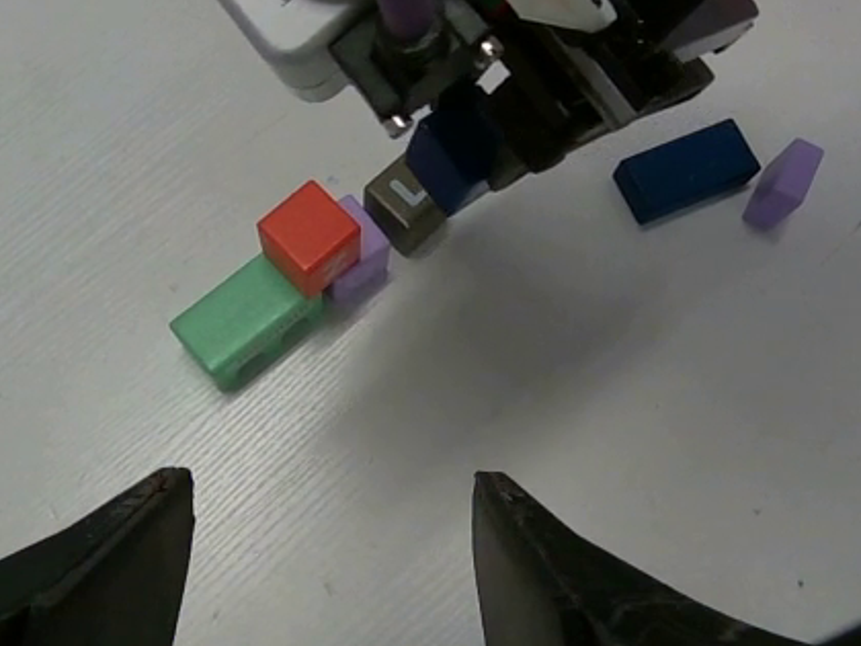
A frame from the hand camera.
Operator: After rotating the image 360 degrees, does the purple block at <786, 183> appear to the left of the red cube at <306, 234>?
Robot: No
Operator: If this shot were displayed mirrored, like a selfie preview, is the red cube at <306, 234> on the left or right of the purple block at <786, 183>?
Robot: Right
Operator: After applying np.flipud to the image, which would appear higher, the green bar or the purple block at <786, 183>?
Robot: The green bar
